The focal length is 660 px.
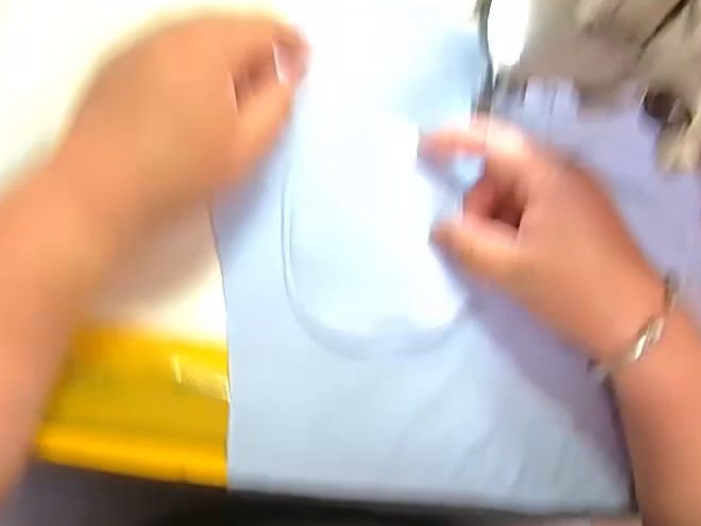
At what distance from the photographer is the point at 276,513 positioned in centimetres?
38.7

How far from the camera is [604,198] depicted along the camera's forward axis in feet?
0.927

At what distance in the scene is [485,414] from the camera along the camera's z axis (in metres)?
0.321

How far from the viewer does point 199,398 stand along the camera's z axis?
0.961 feet

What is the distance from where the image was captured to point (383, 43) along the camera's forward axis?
14.44 inches

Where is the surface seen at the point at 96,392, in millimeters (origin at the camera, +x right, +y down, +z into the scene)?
(-121, 62, 292)

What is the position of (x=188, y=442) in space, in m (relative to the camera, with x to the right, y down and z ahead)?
(-0.073, 0.083, 0.288)

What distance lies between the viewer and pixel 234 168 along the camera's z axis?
0.865ft

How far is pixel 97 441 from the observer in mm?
284

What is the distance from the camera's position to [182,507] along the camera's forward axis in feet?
1.252

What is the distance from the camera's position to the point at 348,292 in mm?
319

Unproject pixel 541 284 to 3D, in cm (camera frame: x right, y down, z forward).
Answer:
(8.5, 0.7, 27.8)
